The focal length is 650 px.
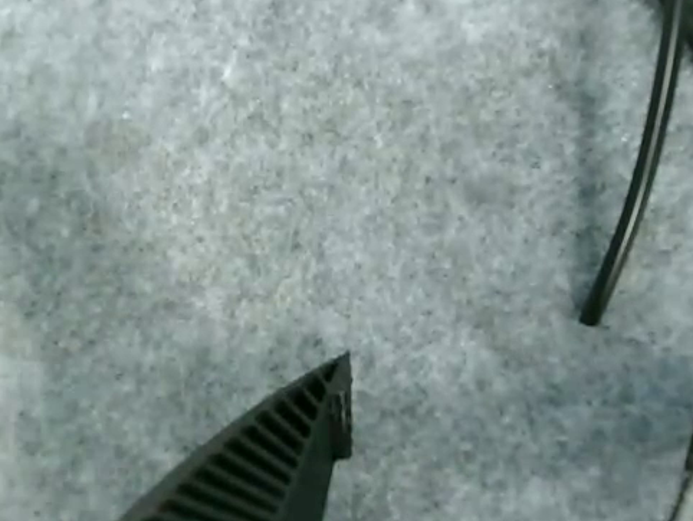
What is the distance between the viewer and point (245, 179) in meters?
0.138

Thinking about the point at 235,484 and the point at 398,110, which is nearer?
the point at 235,484

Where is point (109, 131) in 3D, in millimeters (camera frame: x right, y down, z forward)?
(-51, -28, 145)

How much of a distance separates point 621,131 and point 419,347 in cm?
5.6

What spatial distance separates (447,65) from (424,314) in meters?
0.049

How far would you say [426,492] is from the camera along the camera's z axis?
12.5cm

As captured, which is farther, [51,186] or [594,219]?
[51,186]

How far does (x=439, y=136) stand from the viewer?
129 millimetres

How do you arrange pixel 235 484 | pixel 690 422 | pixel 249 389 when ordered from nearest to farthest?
pixel 235 484
pixel 690 422
pixel 249 389

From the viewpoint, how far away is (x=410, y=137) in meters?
0.130

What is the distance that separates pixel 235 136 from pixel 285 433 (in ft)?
0.213

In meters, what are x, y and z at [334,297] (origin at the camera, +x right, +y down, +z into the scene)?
(-0.002, 0.007, 0.132)

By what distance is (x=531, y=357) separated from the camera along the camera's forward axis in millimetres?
122

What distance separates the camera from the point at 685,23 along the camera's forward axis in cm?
11.2

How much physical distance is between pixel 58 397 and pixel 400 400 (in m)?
0.076

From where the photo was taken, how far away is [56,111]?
0.486ft

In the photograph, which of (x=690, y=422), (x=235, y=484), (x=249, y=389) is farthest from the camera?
(x=249, y=389)

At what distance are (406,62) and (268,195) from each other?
0.039 m

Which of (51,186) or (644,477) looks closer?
(644,477)

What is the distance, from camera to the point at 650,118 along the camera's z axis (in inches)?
4.48

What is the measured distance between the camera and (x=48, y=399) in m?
0.147

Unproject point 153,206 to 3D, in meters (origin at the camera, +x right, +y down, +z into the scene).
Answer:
(-0.041, -0.011, 0.142)

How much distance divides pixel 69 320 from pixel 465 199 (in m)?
0.090
